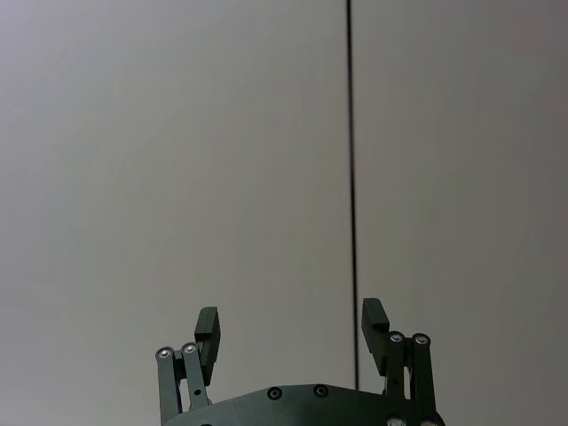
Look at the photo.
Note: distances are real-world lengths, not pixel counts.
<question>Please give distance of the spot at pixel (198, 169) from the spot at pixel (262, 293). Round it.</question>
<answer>14cm</answer>
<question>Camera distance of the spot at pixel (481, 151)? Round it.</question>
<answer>27cm</answer>
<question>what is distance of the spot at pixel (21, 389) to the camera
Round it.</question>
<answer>47cm</answer>
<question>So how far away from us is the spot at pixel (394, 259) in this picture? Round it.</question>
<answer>30cm</answer>
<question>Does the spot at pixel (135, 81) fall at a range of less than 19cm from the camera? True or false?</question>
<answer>false</answer>
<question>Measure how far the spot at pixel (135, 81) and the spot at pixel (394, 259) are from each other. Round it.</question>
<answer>29cm</answer>
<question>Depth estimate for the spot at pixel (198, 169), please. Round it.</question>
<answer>33cm</answer>
